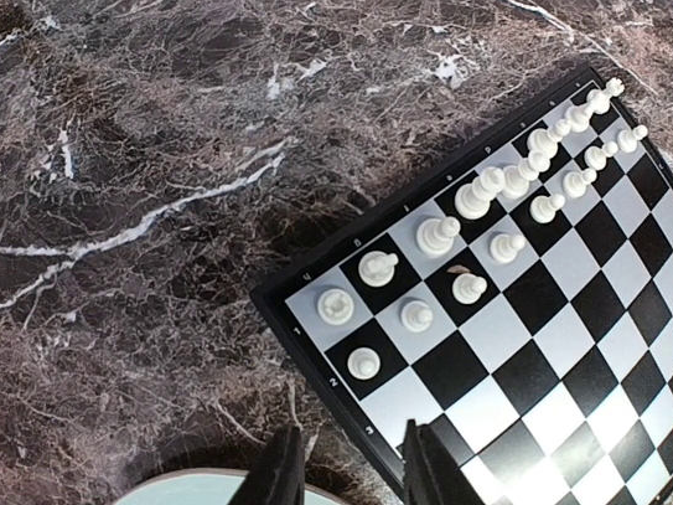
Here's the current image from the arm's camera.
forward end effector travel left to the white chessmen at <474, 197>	14.4 cm
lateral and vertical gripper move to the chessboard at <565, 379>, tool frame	Right 12.3 cm / down 8.0 cm
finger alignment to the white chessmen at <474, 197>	Right 6.6 cm / up 0.8 cm
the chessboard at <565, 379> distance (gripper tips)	17.2 cm
